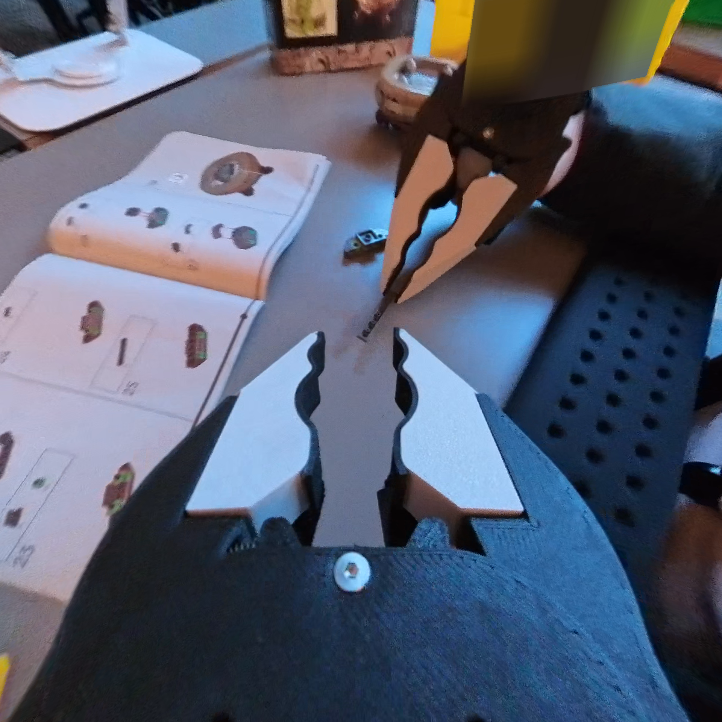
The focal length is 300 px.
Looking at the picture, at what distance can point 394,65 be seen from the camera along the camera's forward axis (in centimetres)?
31.5

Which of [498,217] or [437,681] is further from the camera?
[498,217]

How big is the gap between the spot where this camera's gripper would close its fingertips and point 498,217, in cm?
12.2

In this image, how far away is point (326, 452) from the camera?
0.188m

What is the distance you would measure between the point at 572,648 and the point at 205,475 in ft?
0.238

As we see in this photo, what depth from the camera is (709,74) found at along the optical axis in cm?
48.6

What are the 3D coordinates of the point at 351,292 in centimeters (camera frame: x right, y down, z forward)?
(-0.8, -5.5, 24.5)

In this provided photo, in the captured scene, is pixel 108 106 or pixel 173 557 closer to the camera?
pixel 173 557

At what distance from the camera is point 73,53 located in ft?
1.216

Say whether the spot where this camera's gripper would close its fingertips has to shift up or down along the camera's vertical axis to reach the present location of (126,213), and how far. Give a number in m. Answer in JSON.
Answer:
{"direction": "up", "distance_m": 0.105}

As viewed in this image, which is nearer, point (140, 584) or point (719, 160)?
point (140, 584)

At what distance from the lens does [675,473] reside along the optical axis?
17.4 centimetres

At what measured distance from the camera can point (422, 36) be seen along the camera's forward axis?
1.589ft

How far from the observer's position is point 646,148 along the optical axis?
0.221 metres

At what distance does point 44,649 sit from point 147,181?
342 mm

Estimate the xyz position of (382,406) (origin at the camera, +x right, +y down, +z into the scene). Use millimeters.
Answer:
(15, 31, 203)

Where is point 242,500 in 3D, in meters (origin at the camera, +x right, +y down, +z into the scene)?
(-0.025, 0.030, 0.065)

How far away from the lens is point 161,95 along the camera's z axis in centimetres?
36.5

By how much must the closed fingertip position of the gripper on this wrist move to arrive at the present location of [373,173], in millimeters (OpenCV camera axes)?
(13, -183, 165)

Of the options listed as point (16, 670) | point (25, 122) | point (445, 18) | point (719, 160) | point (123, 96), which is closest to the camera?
point (16, 670)

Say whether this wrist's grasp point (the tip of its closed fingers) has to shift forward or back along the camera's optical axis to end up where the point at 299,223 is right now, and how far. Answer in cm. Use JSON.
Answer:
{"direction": "forward", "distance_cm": 12.0}

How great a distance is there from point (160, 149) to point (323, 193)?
179mm

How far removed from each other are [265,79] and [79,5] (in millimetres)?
2890

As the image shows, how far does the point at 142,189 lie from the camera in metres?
0.276

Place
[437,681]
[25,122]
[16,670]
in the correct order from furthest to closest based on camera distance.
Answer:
[25,122], [16,670], [437,681]

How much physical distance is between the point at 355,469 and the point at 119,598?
0.462 ft

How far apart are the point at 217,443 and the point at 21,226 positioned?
1.092 ft
